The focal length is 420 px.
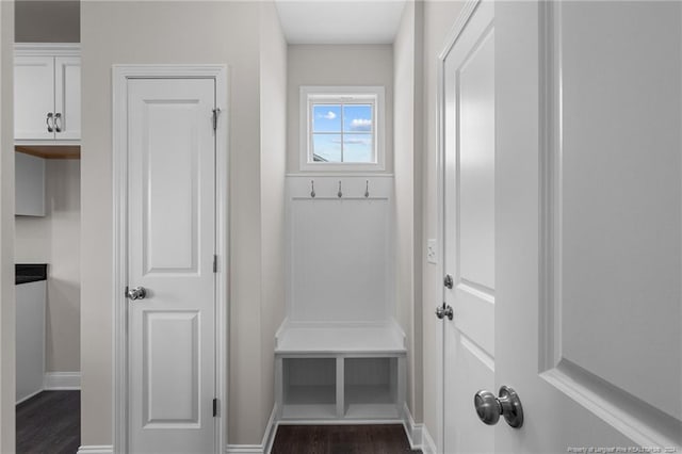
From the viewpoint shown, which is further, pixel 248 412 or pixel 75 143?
pixel 75 143

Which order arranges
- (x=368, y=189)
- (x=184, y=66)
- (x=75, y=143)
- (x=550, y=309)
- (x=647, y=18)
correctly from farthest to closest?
(x=368, y=189) > (x=75, y=143) > (x=184, y=66) > (x=550, y=309) > (x=647, y=18)

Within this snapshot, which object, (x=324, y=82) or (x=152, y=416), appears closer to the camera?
(x=152, y=416)

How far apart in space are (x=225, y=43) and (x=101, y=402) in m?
2.03

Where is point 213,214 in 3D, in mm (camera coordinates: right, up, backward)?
(-674, 65, -2225)

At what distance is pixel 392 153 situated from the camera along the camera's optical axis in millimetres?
3389

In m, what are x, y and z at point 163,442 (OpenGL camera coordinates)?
(-0.94, -1.15, -2.23)

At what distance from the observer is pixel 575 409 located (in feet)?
1.65

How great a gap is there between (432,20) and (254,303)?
175 cm

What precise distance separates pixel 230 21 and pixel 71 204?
6.71ft

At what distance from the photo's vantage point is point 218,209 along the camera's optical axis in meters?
2.22

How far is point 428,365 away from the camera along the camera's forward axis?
224cm

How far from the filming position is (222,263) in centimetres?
222

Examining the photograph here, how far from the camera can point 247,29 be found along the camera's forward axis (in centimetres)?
224

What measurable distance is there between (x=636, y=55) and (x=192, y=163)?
83.4 inches

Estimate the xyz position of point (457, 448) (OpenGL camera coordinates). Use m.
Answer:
(0.48, -0.90, -1.72)

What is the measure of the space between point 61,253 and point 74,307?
1.42 ft

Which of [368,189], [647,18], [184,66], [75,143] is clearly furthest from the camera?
[368,189]

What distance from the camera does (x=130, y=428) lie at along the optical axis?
7.35ft

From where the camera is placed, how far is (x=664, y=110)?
1.24 feet

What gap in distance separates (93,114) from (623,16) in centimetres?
245

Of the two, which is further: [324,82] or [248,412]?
[324,82]

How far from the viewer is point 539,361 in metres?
0.58
